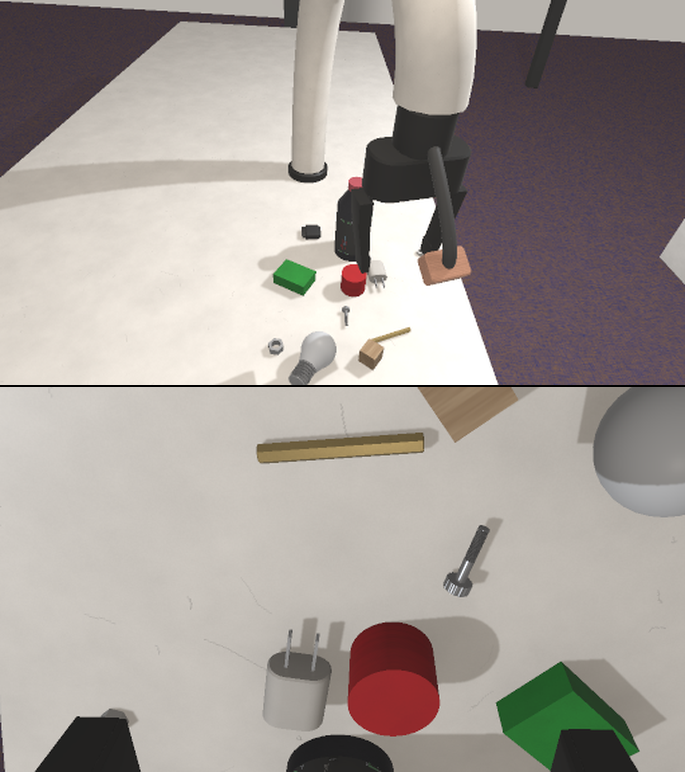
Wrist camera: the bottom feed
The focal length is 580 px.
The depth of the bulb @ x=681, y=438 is 6.9 in.
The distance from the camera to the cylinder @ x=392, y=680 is 9.8 in.
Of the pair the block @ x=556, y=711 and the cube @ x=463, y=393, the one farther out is the block.
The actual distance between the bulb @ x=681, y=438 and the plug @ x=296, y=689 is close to 7.2 in.
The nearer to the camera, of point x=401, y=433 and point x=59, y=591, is point x=401, y=433.
